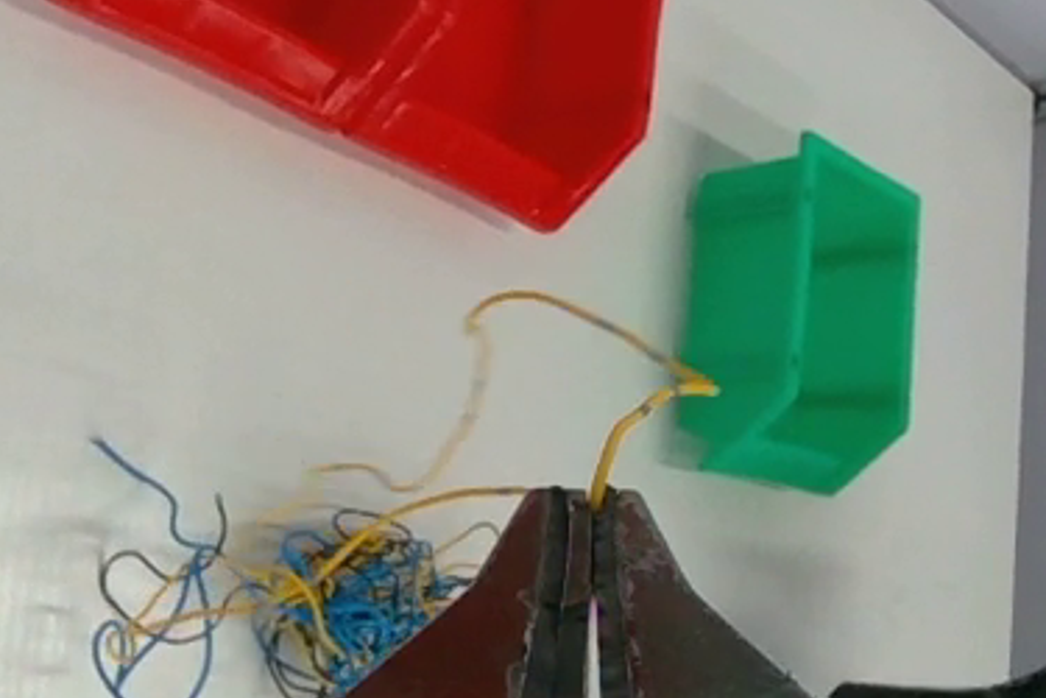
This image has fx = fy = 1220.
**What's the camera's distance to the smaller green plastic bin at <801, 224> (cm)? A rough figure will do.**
around 62 cm

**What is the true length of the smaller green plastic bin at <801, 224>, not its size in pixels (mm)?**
around 191 mm

